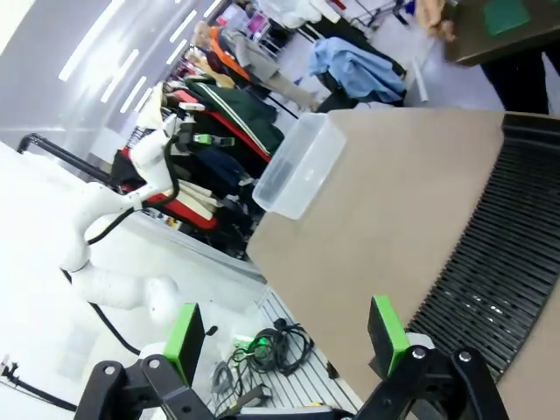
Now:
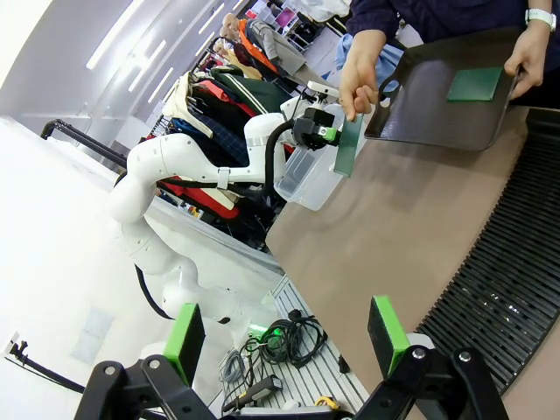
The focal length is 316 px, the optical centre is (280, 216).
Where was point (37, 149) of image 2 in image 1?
[13, 163]
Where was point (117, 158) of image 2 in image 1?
[93, 171]
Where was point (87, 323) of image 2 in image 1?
[72, 339]
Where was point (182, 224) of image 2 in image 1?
[160, 236]
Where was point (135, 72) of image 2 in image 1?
[108, 82]
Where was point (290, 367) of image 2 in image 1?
[279, 375]
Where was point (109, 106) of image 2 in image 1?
[83, 117]
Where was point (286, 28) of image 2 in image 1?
[257, 34]
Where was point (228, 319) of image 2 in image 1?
[216, 329]
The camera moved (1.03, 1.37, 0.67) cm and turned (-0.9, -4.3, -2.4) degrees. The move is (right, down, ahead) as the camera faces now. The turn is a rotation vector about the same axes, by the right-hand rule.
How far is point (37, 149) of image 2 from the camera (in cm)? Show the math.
Same point in image 1: (13, 163)
Lens distortion: too large to triangulate
Depth by eye ~ 151.6 cm
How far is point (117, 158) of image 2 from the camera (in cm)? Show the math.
Same point in image 1: (93, 171)
Lens distortion: too large to triangulate
Depth by eye ~ 204.6 cm
